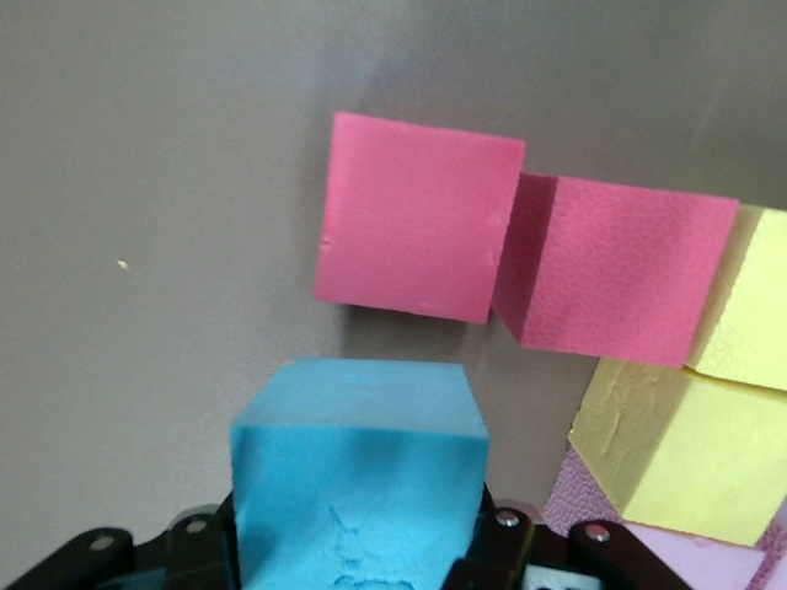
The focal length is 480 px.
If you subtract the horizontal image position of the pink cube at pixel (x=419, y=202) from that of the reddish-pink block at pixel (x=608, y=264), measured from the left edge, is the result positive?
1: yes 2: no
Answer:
1
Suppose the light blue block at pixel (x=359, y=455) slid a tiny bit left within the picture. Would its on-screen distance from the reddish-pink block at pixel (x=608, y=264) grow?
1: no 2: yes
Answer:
2
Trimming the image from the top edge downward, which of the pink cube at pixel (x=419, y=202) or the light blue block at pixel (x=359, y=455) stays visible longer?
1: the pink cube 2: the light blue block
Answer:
2
